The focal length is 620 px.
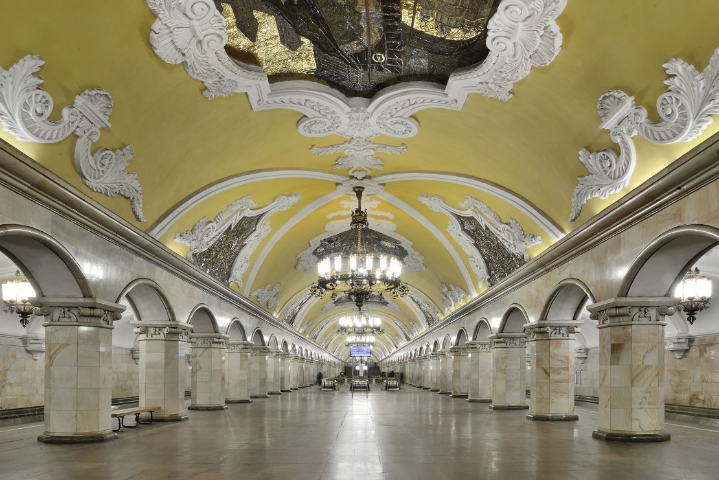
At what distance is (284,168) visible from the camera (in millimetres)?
14039

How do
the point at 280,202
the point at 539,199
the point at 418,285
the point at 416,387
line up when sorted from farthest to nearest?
the point at 416,387, the point at 418,285, the point at 280,202, the point at 539,199

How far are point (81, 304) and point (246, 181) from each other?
197 inches

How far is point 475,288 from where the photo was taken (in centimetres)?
1997

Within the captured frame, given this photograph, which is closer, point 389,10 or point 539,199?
point 389,10

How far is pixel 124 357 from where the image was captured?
21.6 m

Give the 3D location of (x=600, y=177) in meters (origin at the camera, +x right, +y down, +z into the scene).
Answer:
(3.79, -0.99, 9.70)

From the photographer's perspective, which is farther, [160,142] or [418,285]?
[418,285]

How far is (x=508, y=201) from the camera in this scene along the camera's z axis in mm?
13242

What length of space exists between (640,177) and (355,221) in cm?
775

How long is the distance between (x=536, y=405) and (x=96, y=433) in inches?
350

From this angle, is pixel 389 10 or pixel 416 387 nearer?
pixel 389 10

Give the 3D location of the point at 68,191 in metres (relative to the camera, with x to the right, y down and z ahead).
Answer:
(-3.93, -0.66, 8.34)

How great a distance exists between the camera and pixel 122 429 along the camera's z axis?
464 inches

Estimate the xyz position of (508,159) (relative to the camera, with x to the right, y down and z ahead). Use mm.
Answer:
(2811, -1531, 11664)

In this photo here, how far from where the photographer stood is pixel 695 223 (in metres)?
7.48

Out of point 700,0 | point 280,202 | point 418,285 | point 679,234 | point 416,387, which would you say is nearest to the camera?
point 700,0

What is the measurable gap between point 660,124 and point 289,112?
607 cm

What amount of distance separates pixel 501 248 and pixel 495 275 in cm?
183

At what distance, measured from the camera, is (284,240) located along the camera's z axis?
63.1 ft

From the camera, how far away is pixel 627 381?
31.3 ft

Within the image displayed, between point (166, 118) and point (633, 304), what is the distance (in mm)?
7752

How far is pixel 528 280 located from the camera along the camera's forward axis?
14578 millimetres
